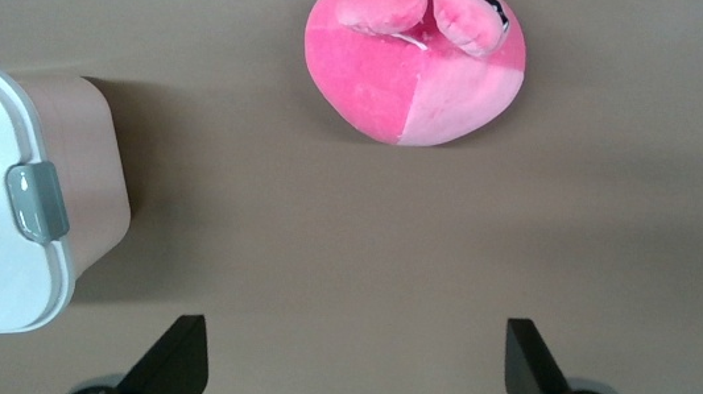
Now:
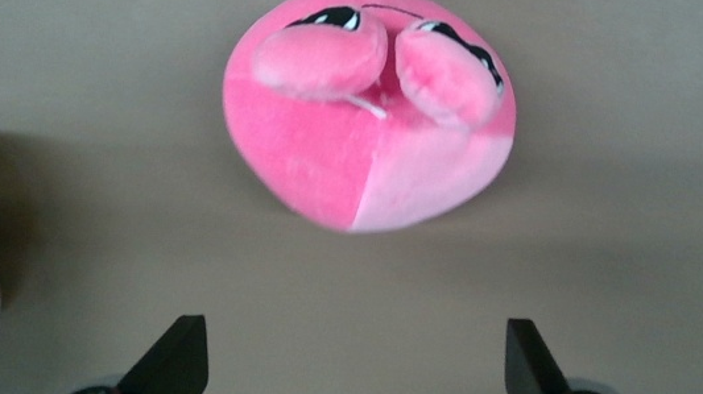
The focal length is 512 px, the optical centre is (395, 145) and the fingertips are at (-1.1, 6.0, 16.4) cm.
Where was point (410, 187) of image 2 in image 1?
[444, 103]
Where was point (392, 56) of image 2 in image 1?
[431, 3]
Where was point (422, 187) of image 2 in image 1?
[453, 104]
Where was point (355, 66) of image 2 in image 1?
[407, 9]
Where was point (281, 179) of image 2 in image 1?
[350, 102]
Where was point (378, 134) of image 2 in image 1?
[421, 61]
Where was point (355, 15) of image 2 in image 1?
out of view
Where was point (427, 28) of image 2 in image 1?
out of view
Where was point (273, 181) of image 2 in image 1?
[343, 104]
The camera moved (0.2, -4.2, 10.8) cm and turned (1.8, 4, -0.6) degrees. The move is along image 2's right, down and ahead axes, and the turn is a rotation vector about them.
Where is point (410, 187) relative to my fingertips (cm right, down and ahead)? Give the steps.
Same point in image 1: (444, 103)
Lens distortion: small
With the camera's turn undone = (444, 103) rotated by (-1.8, -4, 0.6) degrees = (408, 120)
Shift in y = 120 - 187 = -67 px
Pixels from centre = 120 - 145 = -25 px
Depth = (focal length * move down - pixels from centre * move ahead) / shift = (512 * (-4.2) - (-25) * 10.8) / (-67) = (-2150.4 - (-270)) / (-67) = -1880.4 / (-67) = 28.1 cm
Right of the camera = (x - centre x) * depth / focal length = (410 - 395) * 28.1 / 512 = 0.8 cm
Down from the camera = (y - centre y) * depth / focal length = (187 - 145) * 28.1 / 512 = 2.3 cm
From the fingertips = (right, down, depth) - fingertips = (0.8, 2.3, 28.1) - (-1.1, 6.0, 16.4) = (1.9, -3.7, 11.7) cm
Between the fingers? no
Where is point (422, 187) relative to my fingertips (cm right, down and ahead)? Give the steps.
Same point in image 1: (453, 104)
Lens distortion: small
With the camera's turn undone = (453, 104) rotated by (-1.8, -4, 0.6) degrees = (417, 121)
Shift in y = 121 - 187 = -66 px
Pixels from centre = 121 - 145 = -24 px
Depth = (focal length * move down - pixels from centre * move ahead) / shift = (512 * (-4.2) - (-24) * 10.8) / (-66) = (-2150.4 - (-259.2)) / (-66) = -1891.2 / (-66) = 28.7 cm
Right of the camera = (x - centre x) * depth / focal length = (422 - 395) * 28.7 / 512 = 1.5 cm
Down from the camera = (y - centre y) * depth / focal length = (187 - 145) * 28.7 / 512 = 2.4 cm
From the fingertips = (right, down, depth) - fingertips = (1.5, 2.4, 28.7) - (-1.1, 6.0, 16.4) = (2.6, -3.6, 12.3) cm
Between the fingers? no
